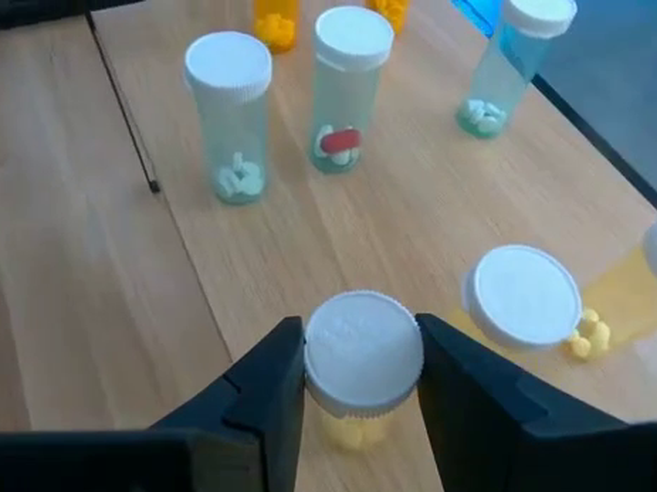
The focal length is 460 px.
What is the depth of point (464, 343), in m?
0.09
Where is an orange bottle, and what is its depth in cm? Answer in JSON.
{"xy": [284, 36], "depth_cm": 23.1}
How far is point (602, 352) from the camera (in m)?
0.17
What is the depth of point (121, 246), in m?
0.34
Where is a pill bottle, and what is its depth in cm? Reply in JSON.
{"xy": [362, 333], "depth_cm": 9.6}
